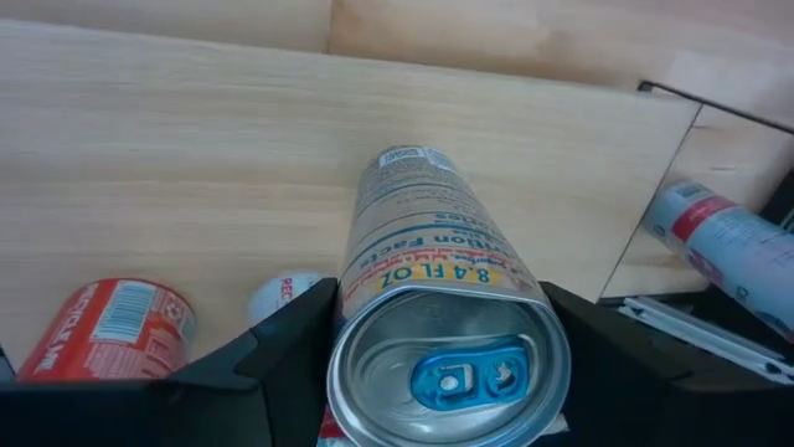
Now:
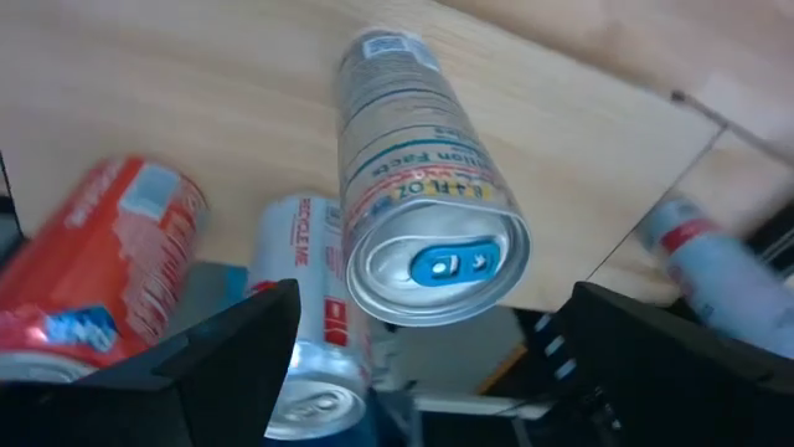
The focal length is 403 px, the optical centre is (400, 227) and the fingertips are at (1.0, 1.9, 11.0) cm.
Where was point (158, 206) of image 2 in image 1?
[133, 326]
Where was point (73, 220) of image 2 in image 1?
[44, 365]
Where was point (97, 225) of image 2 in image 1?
[69, 364]
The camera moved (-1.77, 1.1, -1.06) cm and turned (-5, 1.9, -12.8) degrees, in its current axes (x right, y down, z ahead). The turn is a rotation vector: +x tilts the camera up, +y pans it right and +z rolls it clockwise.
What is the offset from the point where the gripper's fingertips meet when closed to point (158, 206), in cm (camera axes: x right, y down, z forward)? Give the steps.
In image 1: (133, 326)
Lens distortion: small
Corrected for the turn = (133, 326) rotated by (5, -1.9, 12.8) degrees = (105, 228)
Parallax in x = 105 − 158 = -53 px
Pixels from centre = 105 − 400 = -295 px
Depth = (focal length × move right − pixels from centre × move ahead) ÷ parallax = (403 × (-1.77) − (-295) × (-1.06)) ÷ (-53) = (-713.31 − 312.7) ÷ (-53) = -1026.01 ÷ (-53) = 19.4 cm
Right of the camera ≈ -11.8 cm
Down from the camera ≈ -1.0 cm
Offset = (right, down, depth) − fingertips = (-11.8, -1.0, 19.4) − (1.0, 1.9, 11.0) = (-12.8, -2.9, 8.4) cm
Between the fingers? no
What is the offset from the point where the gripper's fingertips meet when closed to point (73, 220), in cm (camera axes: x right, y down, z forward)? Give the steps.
In image 1: (44, 365)
Lens distortion: small
Corrected for the turn = (44, 365) rotated by (5, -1.9, 12.8) degrees = (8, 247)
Parallax in x = 8 − 73 = -65 px
Pixels from centre = 8 − 400 = -392 px
Depth = (focal length × move right − pixels from centre × move ahead) ÷ parallax = (403 × (-1.77) − (-392) × (-1.06)) ÷ (-65) = (-713.31 − 415.52) ÷ (-65) = -1128.83 ÷ (-65) = 17.4 cm
Right of the camera ≈ -14.3 cm
Down from the camera ≈ -0.3 cm
Offset = (right, down, depth) − fingertips = (-14.3, -0.3, 17.4) − (1.0, 1.9, 11.0) = (-15.3, -2.2, 6.4) cm
Between the fingers? no
